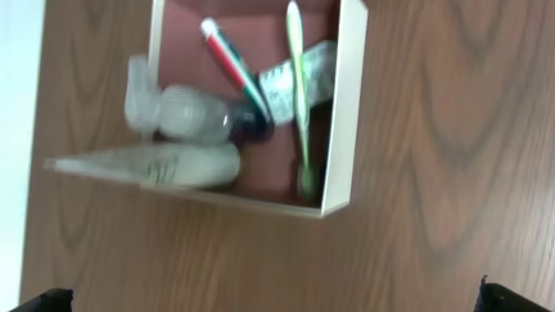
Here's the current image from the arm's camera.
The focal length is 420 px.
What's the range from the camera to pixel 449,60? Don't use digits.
Thirty-eight centimetres

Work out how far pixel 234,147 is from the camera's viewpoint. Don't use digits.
Forty-three centimetres

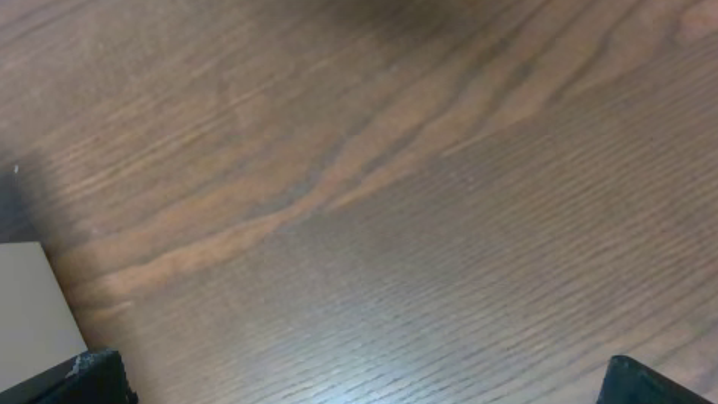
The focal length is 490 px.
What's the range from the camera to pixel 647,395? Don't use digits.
Eight centimetres

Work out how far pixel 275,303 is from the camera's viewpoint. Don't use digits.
Thirty centimetres

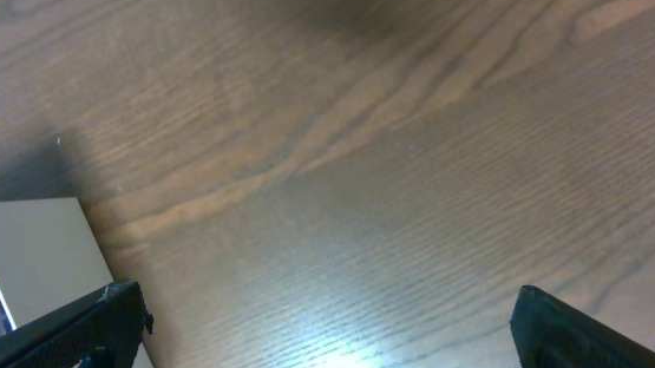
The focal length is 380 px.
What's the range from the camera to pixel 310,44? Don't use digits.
Thirty centimetres

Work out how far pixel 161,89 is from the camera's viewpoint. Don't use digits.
Thirty-one centimetres

